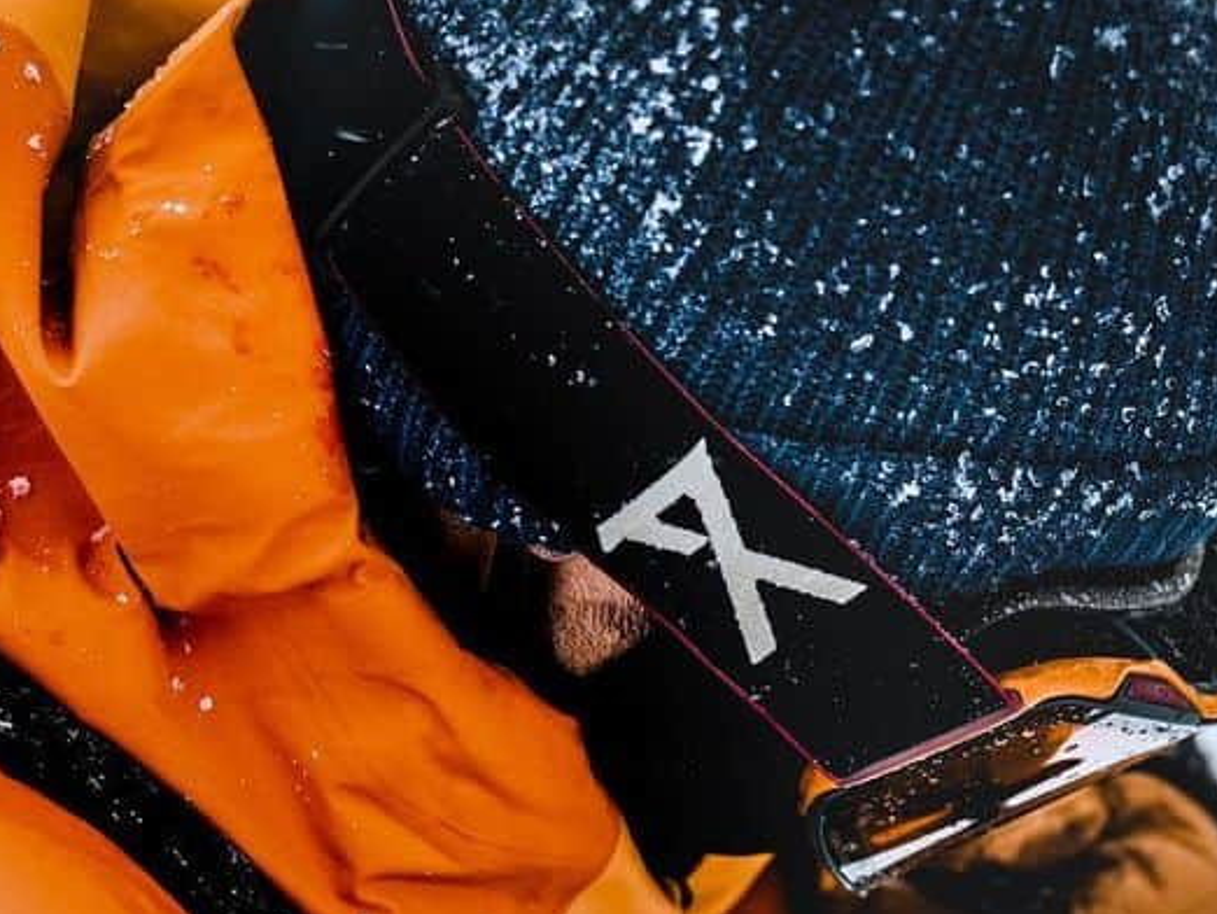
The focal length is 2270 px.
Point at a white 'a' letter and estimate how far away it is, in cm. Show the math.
Position in the image: (719, 549)
Edges: (642, 493), (847, 602)
Span in the image = sqrt((847 - 642)^2 + (602 - 493)^2) = 232 px
Actual span: about 5.7 cm
Distance from the camera = focal length * actual span / span in the image = 2270 * 5.7 / 232 = 55.8 cm
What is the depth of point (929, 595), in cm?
57.8
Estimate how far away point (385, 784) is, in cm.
53.4
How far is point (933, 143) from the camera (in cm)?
53.4
